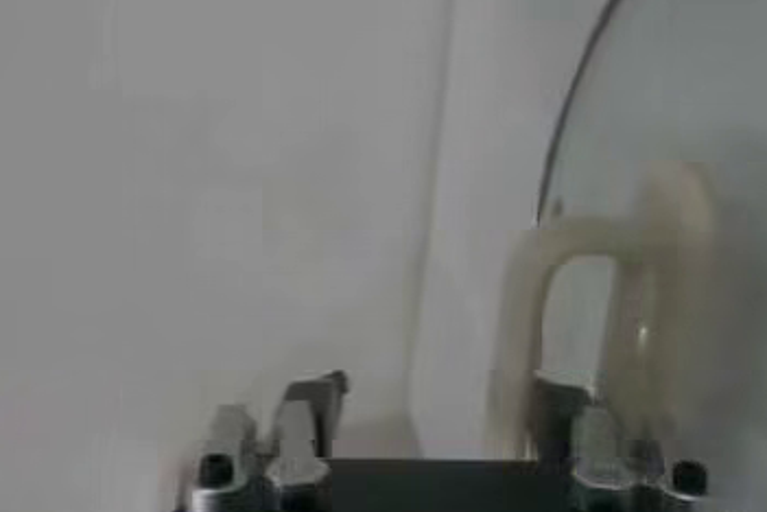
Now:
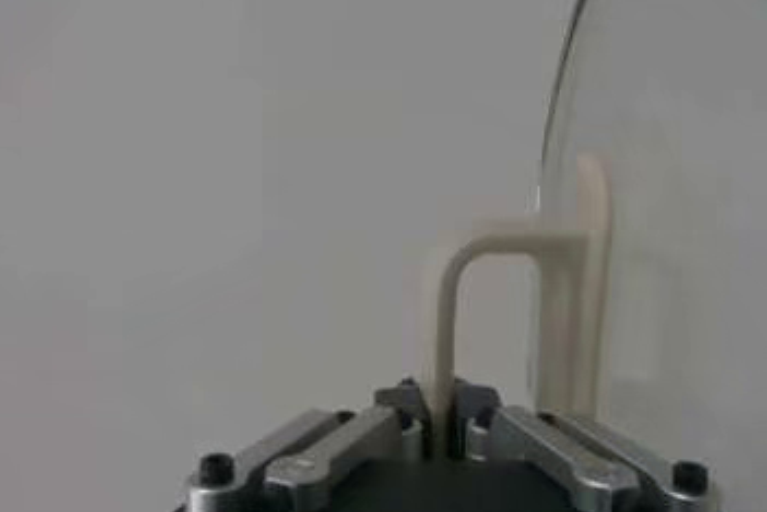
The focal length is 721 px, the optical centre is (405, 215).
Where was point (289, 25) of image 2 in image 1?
out of view
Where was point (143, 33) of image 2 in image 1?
out of view
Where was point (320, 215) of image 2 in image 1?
out of view
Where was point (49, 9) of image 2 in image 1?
out of view
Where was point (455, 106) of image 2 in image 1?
out of view
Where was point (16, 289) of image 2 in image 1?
out of view
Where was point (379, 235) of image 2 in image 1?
out of view
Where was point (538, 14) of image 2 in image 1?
out of view
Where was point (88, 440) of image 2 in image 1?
out of view
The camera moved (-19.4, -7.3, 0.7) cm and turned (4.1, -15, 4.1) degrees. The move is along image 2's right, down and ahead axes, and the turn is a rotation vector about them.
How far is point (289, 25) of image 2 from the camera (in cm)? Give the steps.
In image 1: out of view, so can't triangulate
Estimated depth ≈ 47.0 cm
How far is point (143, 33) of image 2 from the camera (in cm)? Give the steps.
In image 1: out of view, so can't triangulate
Estimated depth ≈ 47.7 cm
